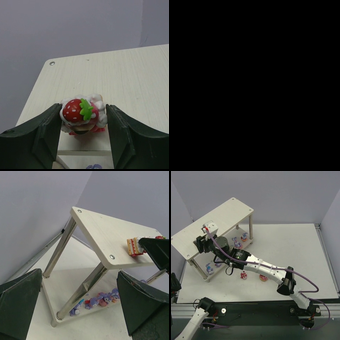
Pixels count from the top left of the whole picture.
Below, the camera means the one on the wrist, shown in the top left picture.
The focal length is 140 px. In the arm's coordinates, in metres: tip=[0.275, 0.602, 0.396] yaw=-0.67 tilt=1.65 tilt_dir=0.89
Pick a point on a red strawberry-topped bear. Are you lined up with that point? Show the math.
Red strawberry-topped bear: pixel (79, 109)
Spot straight below the gripper: (82, 101)
Error right in the image ≈ 0.003 m
Error up in the image ≈ -0.028 m
Image right, in the arm's axes = (cos(yaw), sin(yaw)) = (cos(-0.67), sin(-0.67)) = (0.784, -0.621)
Image up, in the arm's axes = (-sin(yaw), cos(yaw)) = (0.621, 0.784)
Move = error right * image right + error up * image up = 0.003 * (0.784, -0.621) + (-0.028) * (0.621, 0.784) = (-0.015, -0.024) m
Target = tip + move = (0.275, 0.602) + (-0.015, -0.024) = (0.260, 0.578) m
Length of the move = sqrt((-0.015)^2 + (-0.024)^2) = 0.028 m
Lined up (within 0.02 m)? 0.028 >= 0.02, so no
